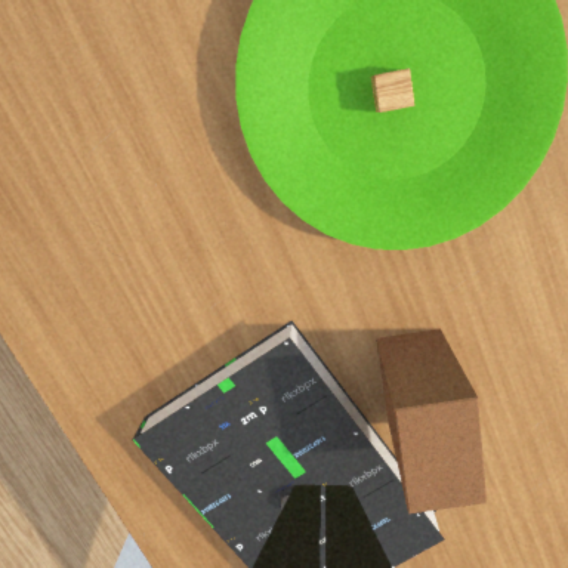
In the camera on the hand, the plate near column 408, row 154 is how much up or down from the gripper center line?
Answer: 5.3 centimetres up.
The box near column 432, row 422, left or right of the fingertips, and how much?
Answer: 5.4 centimetres to the right.
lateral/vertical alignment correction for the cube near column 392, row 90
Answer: 3.6 centimetres to the right, 8.8 centimetres up.
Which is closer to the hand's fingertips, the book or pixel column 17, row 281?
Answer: The book.
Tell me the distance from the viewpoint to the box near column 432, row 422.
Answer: 28.8 centimetres.
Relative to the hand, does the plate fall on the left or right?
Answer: Right.
